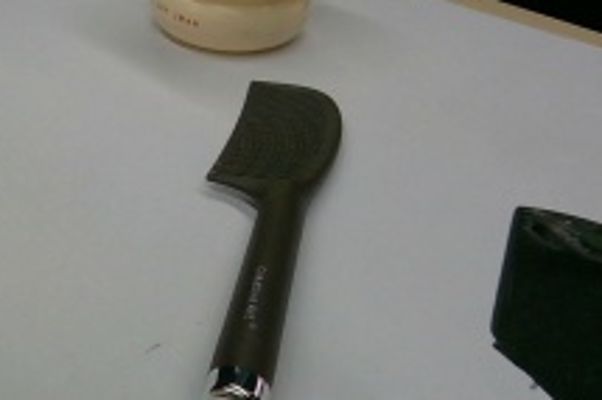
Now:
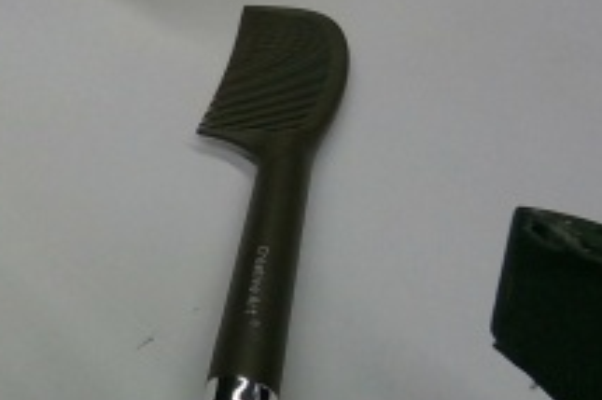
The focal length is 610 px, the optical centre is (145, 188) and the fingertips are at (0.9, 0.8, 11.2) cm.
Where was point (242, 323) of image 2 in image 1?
[241, 326]
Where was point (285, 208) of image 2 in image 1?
[282, 239]
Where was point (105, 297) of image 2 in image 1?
[117, 309]
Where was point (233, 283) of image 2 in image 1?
[234, 298]
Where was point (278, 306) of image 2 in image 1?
[273, 314]
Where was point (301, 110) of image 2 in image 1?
[299, 164]
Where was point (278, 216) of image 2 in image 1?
[275, 244]
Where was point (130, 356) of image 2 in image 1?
[137, 359]
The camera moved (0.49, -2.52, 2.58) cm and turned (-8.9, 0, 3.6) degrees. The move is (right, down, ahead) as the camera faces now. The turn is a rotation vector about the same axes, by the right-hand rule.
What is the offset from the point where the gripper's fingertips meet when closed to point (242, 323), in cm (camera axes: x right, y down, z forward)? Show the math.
Match in image 1: (241, 326)
Lens distortion: small
Without the rotation = (241, 326) rotated by (8.9, 0, -3.6) degrees = (244, 223)
Disparity in y = 223 - 323 = -100 px
Pixels from centre = 223 - 188 = 35 px
Depth = (focal length × move down - pixels from centre × move ahead) / disparity = (610 × (-2.52) - 35 × 2.58) / (-100) = (-1537.2 - 90.3) / (-100) = -1627.5 / (-100) = 16.3 cm
Right of the camera = (x - centre x) × depth / focal length = (242 - 145) × 16.3 / 610 = 2.6 cm
Down from the camera = (y - centre y) × depth / focal length = (323 - 188) × 16.3 / 610 = 3.6 cm
From the fingertips = (right, down, depth) - fingertips = (2.6, 3.6, 16.3) - (0.9, 0.8, 11.2) = (1.7, 2.8, 5.1) cm
Between the fingers? no
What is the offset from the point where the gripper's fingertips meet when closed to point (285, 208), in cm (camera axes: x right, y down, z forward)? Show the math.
Match in image 1: (282, 239)
Lens distortion: small
Without the rotation = (282, 239) rotated by (8.9, 0, -3.6) degrees = (282, 135)
Disparity in y = 135 - 208 = -73 px
Pixels from centre = 135 - 188 = -53 px
Depth = (focal length × move down - pixels from centre × move ahead) / disparity = (610 × (-2.52) - (-53) × 2.58) / (-73) = (-1537.2 - (-136.74)) / (-73) = -1400.46 / (-73) = 19.2 cm
Right of the camera = (x - centre x) × depth / focal length = (285 - 145) × 19.2 / 610 = 4.4 cm
Down from the camera = (y - centre y) × depth / focal length = (208 - 188) × 19.2 / 610 = 0.6 cm
From the fingertips = (right, down, depth) - fingertips = (4.4, 0.6, 19.2) - (0.9, 0.8, 11.2) = (3.5, -0.2, 8.0) cm
Between the fingers? no
